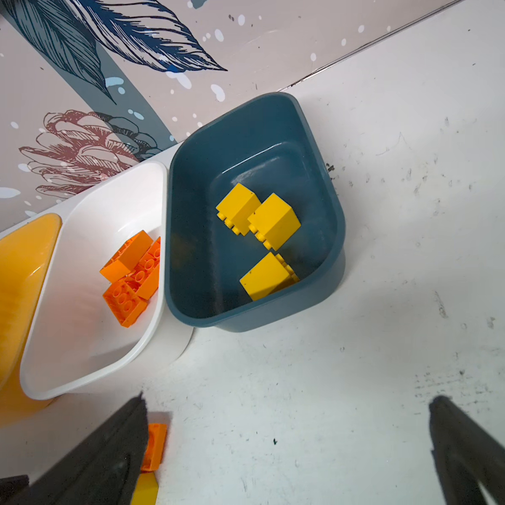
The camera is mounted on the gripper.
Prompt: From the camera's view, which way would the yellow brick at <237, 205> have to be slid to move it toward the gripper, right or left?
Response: Right.

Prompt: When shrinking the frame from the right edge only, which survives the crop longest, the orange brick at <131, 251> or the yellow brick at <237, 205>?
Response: The orange brick.

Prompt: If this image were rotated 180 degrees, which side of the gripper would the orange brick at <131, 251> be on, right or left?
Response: Right.

